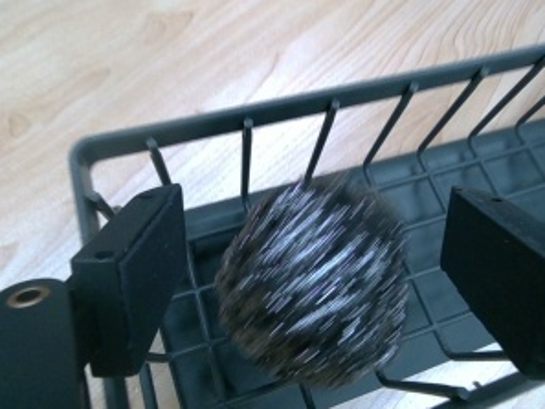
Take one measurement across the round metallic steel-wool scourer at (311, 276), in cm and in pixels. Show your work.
True span: about 5.5 cm
Opposite edges: (311, 184), (311, 384)
Span in the image = 384 - 184 = 200 px
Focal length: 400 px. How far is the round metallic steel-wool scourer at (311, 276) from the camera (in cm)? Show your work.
Depth = focal length * true span / span in the image = 400 * 5.5 / 200 = 11.0 cm
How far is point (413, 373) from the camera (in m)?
0.174
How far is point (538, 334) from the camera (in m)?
0.069
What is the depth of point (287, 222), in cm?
10.8
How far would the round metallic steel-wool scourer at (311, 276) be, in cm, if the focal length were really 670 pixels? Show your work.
Depth = focal length * true span / span in the image = 670 * 5.5 / 200 = 18.4 cm
